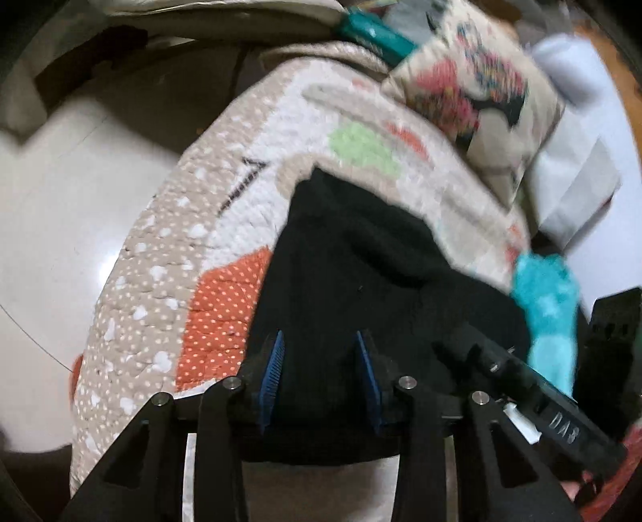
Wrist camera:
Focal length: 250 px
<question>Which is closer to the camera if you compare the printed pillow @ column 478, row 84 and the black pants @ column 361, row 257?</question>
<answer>the black pants</answer>
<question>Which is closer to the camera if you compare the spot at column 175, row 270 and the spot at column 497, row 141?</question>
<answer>the spot at column 175, row 270</answer>
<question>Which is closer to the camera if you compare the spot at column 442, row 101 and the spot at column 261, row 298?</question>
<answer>the spot at column 261, row 298</answer>
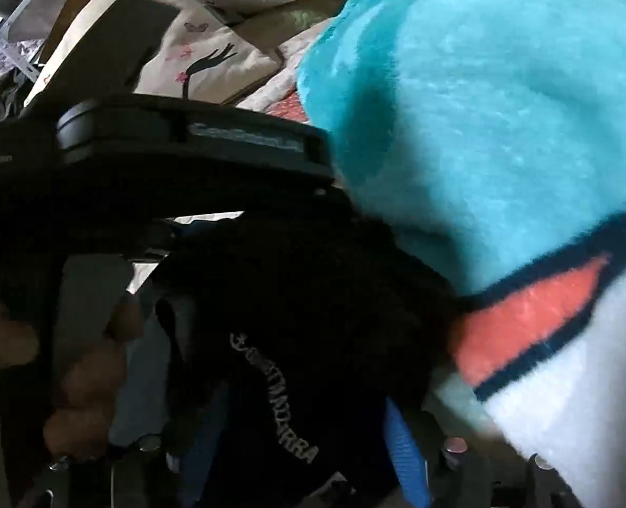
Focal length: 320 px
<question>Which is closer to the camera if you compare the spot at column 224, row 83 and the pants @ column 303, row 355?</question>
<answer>the pants @ column 303, row 355</answer>
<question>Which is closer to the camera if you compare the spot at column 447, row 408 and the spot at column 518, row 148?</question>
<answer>the spot at column 518, row 148</answer>
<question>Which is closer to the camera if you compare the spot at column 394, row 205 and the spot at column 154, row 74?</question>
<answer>the spot at column 394, row 205</answer>
